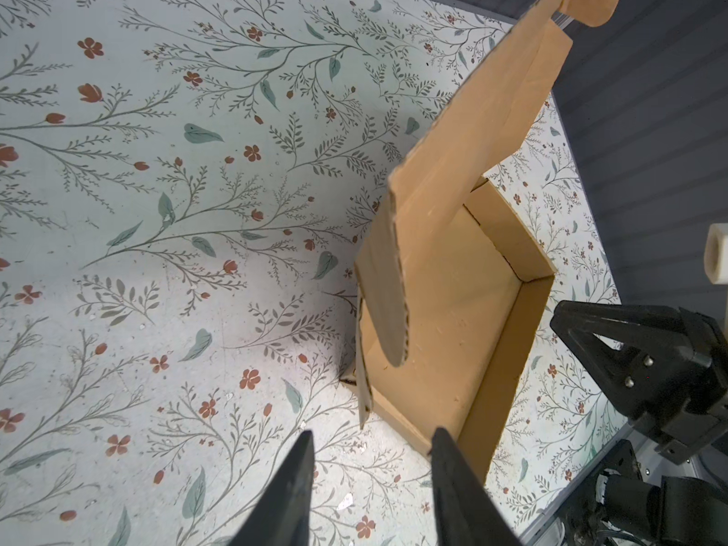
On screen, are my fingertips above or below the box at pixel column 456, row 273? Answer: Below
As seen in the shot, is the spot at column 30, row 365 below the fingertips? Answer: No
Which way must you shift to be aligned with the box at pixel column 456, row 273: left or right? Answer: Right
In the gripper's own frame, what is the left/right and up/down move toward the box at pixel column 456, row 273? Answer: 0.113 metres right, then 0.095 metres down
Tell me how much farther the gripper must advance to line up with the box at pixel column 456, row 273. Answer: 0.295 metres
